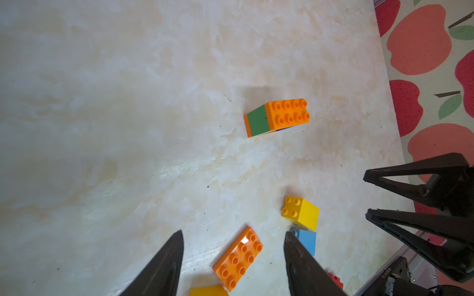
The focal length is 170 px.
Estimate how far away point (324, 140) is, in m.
0.33
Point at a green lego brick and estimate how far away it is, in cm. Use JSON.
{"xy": [257, 116], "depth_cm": 21.7}
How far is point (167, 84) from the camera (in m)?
0.20
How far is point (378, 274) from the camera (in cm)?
35.9
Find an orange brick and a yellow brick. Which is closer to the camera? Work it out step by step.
Orange brick: at (237, 258), depth ~ 19.6 cm
Yellow brick: at (298, 211), depth ~ 23.2 cm
Depths: 19.6 < 23.2
Closer to the camera: orange brick
